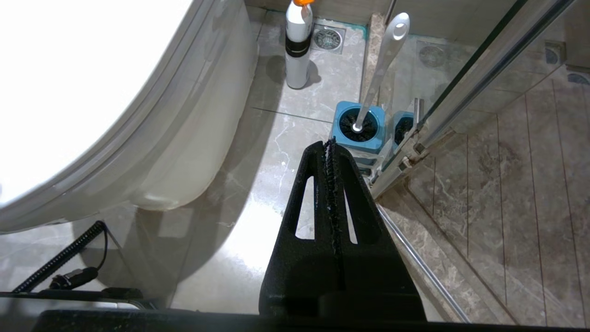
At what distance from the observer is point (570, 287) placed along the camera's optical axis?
64.0 centimetres

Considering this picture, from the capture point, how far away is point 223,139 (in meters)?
0.77

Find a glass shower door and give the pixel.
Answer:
[461,92]

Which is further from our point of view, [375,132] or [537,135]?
[537,135]

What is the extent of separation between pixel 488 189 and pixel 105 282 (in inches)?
35.71

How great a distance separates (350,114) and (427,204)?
0.29m

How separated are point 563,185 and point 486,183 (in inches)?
7.63

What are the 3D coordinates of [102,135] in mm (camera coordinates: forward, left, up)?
(312, 198, 31)

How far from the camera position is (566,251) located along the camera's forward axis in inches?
26.23

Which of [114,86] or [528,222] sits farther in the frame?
[528,222]

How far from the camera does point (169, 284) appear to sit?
2.127 ft

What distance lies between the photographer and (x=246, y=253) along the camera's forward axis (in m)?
0.68

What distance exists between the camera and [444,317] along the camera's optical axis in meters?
0.61

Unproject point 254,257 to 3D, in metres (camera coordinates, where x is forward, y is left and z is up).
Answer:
(0.677, 0.086, -0.205)

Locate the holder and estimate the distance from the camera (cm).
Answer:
(359,127), 62.9 cm

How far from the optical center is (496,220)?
0.69m

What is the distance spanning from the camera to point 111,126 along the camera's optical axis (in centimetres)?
31.5

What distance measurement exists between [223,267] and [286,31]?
561 mm

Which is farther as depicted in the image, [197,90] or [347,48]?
[347,48]

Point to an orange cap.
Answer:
[302, 2]
